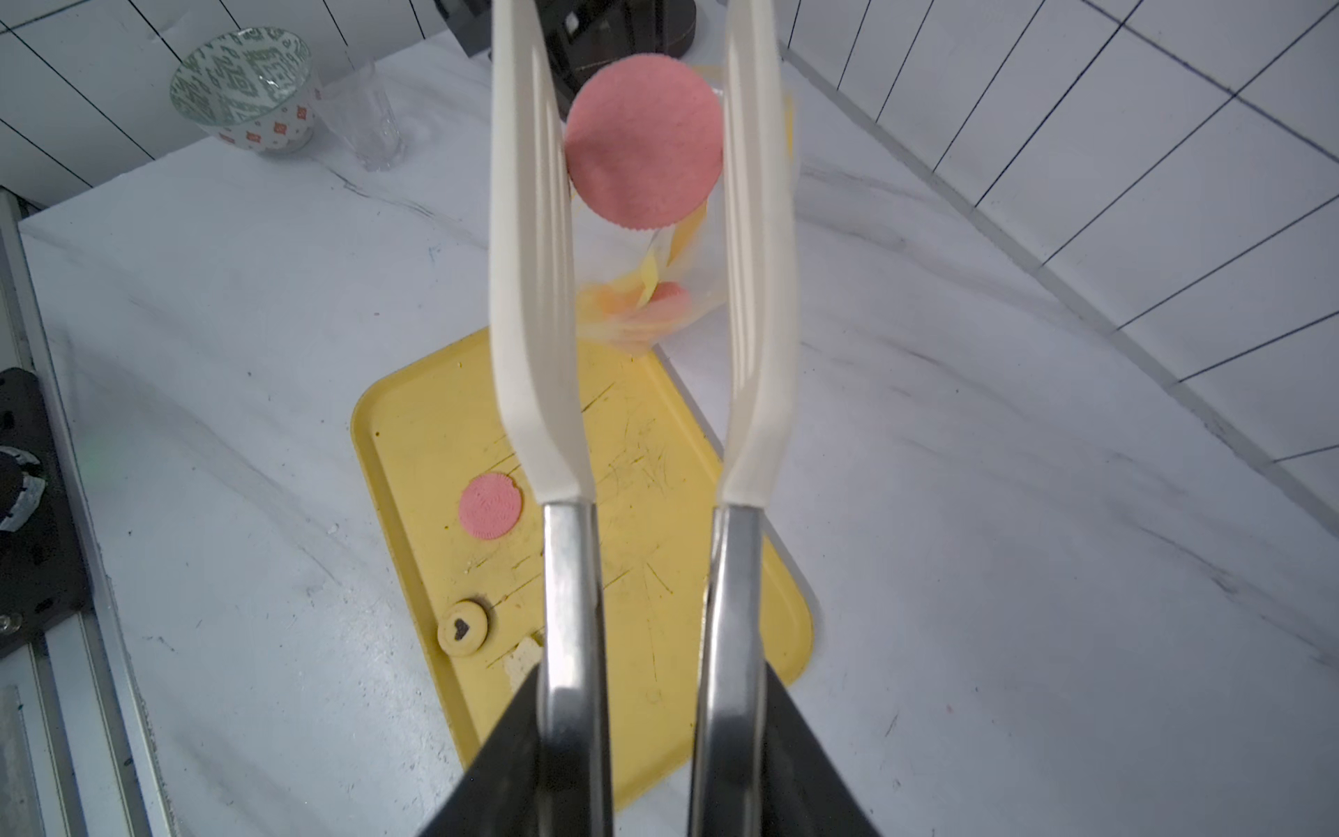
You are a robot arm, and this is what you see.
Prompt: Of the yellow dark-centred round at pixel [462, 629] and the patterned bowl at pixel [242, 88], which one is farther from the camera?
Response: patterned bowl

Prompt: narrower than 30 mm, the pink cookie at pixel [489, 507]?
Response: No.

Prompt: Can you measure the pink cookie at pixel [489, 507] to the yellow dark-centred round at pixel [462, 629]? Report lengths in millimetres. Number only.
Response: 73

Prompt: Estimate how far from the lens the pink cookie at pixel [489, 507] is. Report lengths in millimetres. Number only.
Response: 324

